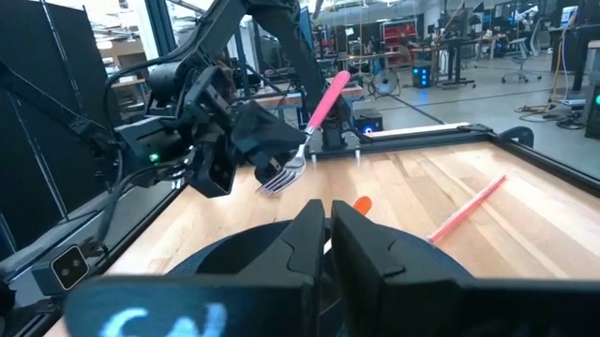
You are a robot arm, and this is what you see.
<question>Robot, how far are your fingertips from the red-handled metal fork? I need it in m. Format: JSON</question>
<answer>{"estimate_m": 0.312}</answer>
